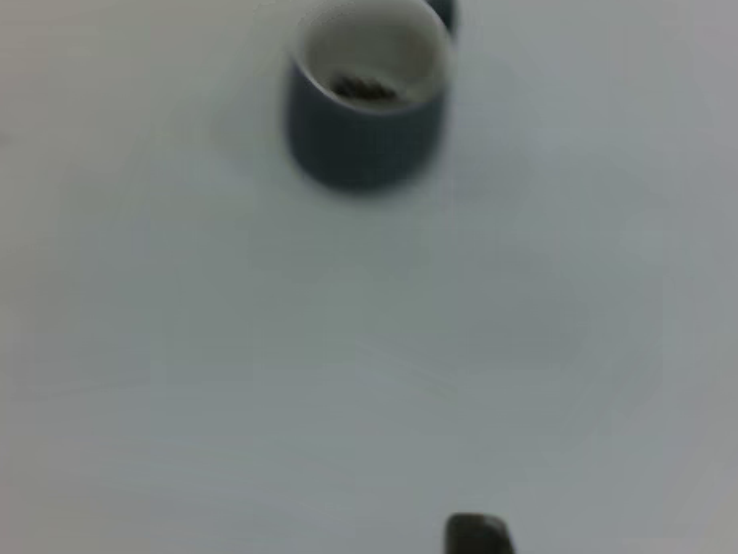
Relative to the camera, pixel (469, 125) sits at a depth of 58.4 cm.
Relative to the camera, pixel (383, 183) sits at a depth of 55.6 cm.
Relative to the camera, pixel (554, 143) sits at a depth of 58.2 cm.
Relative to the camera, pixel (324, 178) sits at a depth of 56.0 cm.
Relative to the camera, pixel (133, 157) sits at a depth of 56.1 cm.
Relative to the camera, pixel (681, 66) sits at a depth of 61.0 cm.
